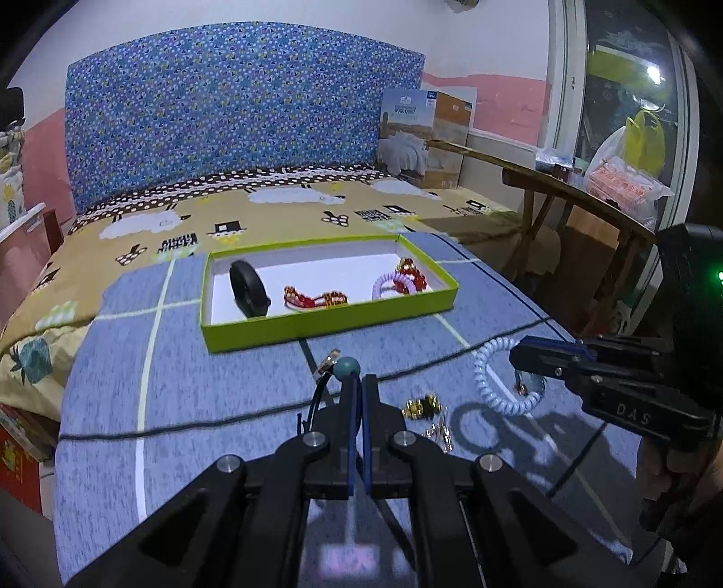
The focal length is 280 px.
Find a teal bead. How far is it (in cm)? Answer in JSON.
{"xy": [345, 366], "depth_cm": 12.9}
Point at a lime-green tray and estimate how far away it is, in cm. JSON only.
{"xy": [247, 334], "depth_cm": 23.3}
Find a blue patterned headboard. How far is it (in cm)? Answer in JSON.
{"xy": [186, 102], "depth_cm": 80.1}
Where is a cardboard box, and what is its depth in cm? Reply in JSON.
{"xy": [415, 117], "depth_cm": 109.6}
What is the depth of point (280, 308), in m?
0.293
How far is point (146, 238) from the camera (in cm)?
57.1
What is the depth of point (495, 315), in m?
0.325
